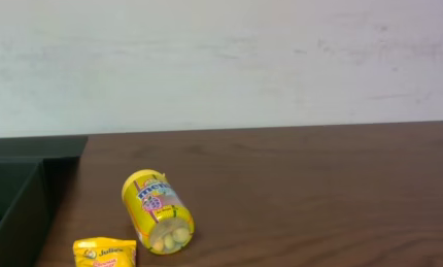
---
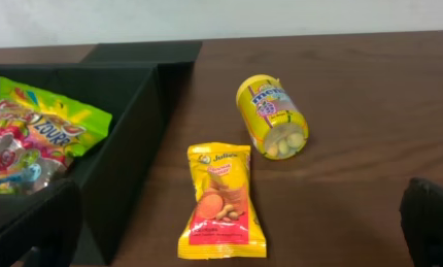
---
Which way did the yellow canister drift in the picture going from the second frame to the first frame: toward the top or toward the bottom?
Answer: Toward the bottom
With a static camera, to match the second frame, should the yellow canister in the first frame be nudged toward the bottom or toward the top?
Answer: Toward the top
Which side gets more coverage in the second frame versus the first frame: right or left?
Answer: Left
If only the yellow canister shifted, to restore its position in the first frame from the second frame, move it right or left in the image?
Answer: Left
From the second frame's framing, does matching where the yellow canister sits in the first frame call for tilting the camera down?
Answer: No
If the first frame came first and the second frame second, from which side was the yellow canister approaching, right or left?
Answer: Left
